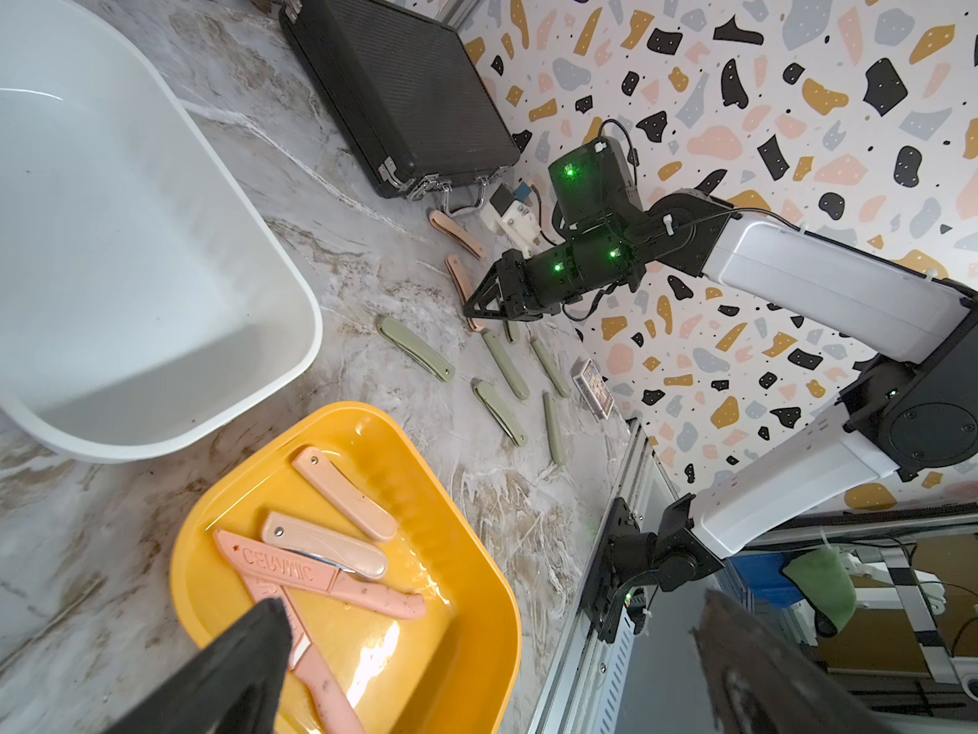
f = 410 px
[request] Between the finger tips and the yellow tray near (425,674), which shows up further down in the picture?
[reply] the yellow tray near (425,674)
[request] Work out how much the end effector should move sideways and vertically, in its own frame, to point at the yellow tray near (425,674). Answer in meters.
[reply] 0.054m to the left / 0.250m down
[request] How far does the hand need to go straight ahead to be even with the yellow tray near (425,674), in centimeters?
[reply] around 13.0cm
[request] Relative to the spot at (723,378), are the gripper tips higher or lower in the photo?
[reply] lower
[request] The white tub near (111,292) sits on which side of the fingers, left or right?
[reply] left
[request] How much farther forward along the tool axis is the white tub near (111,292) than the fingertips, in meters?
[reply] around 0.191m
